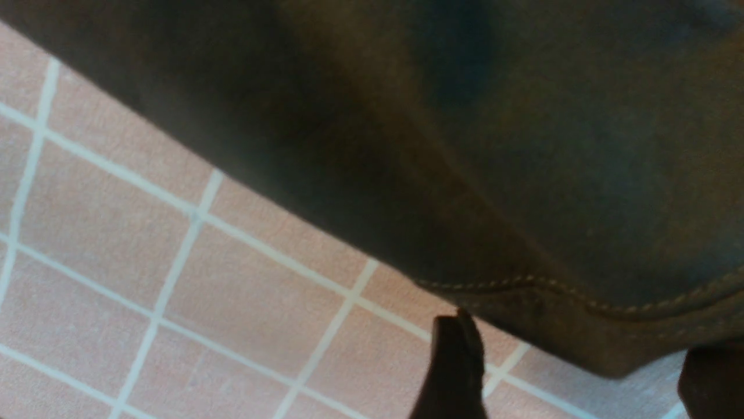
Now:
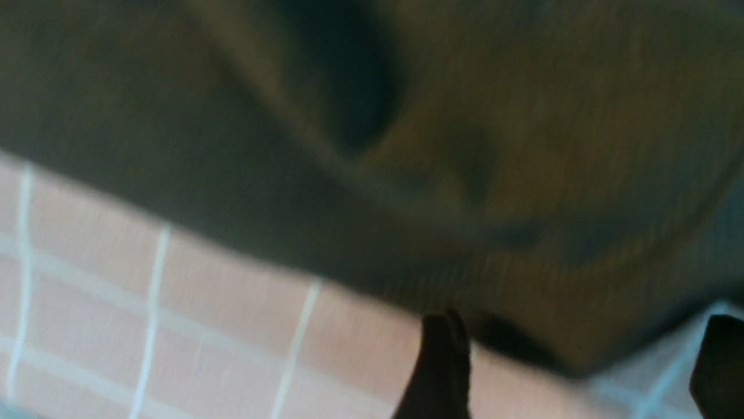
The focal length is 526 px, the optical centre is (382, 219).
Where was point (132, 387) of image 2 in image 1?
[113, 397]
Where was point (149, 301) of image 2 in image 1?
[153, 309]
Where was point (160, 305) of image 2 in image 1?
[165, 315]
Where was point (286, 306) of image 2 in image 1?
[306, 330]
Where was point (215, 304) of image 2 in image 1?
[228, 320]
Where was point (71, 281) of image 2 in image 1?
[63, 279]
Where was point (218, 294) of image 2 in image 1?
[233, 310]
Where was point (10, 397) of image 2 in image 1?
out of view
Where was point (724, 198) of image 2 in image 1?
out of view
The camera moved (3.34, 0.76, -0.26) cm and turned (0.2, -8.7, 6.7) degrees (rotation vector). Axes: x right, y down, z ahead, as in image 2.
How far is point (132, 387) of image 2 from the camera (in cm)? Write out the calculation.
Match in image 1: (113, 397)
Lens distortion: small
Corrected for the turn = (113, 397) rotated by (-0.2, 8.7, -6.7) degrees = (228, 412)
Shift in x = 228 - 132 = 96 px
Pixels from centre = 228 - 382 = -154 px
Depth = (focal length * move right - pixels from centre * move ahead) / shift = (526 * 3.34 - (-154) * (-0.26)) / 96 = (1756.84 - 40.04) / 96 = 1716.8 / 96 = 17.9 cm
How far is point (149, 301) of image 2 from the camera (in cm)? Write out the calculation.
Match in image 1: (153, 309)
Lens distortion: small
Corrected for the turn = (153, 309) rotated by (-0.2, 8.7, -6.7) degrees = (254, 327)
Shift in x = 254 - 149 = 105 px
Pixels from centre = 254 - 382 = -128 px
Depth = (focal length * move right - pixels from centre * move ahead) / shift = (526 * 3.34 - (-128) * (-0.26)) / 105 = (1756.84 - 33.28) / 105 = 1723.56 / 105 = 16.4 cm
